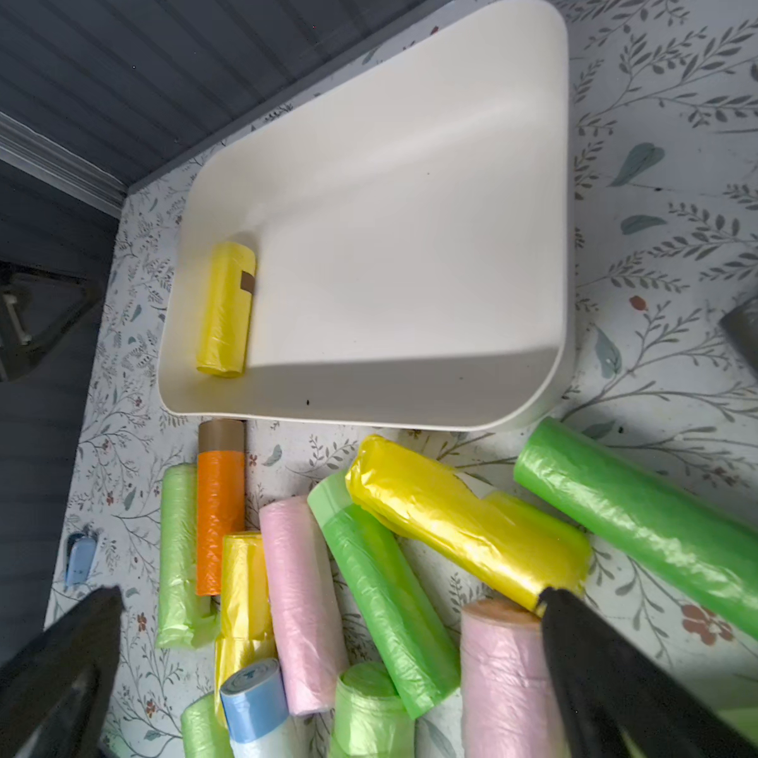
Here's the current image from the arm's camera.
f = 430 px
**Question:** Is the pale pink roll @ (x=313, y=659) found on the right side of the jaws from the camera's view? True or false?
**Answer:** False

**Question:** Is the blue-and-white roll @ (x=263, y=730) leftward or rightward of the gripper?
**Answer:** Left

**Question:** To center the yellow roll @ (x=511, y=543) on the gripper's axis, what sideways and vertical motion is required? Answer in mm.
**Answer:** 96 millimeters right and 95 millimeters down

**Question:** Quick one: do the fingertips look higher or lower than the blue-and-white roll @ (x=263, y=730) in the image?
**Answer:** Higher

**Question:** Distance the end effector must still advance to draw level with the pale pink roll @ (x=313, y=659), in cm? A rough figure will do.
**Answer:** Approx. 12 centimeters

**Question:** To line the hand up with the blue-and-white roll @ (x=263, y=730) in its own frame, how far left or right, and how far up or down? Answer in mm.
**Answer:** 49 millimeters left and 239 millimeters down

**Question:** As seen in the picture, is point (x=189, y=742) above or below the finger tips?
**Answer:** Below

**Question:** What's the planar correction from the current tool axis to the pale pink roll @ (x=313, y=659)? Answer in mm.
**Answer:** 16 millimeters left and 209 millimeters down

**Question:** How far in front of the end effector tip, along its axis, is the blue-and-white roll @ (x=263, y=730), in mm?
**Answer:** Approx. 92 millimeters

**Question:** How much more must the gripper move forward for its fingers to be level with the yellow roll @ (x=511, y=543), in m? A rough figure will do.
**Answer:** Approx. 0.11 meters

